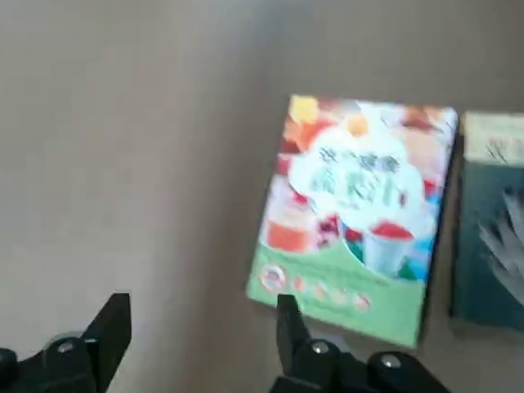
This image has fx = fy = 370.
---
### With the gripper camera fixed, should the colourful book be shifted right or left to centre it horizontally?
left

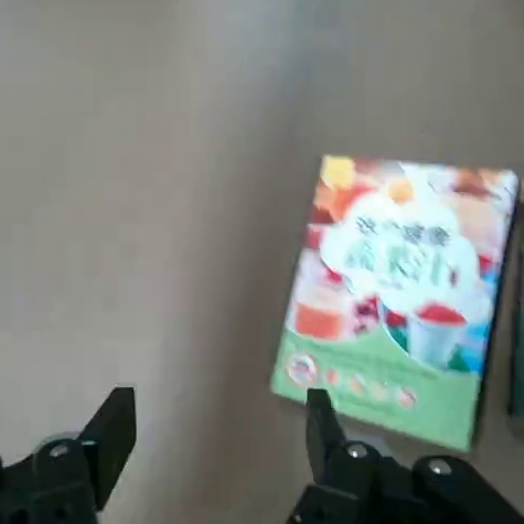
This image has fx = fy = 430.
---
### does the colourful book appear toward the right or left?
right

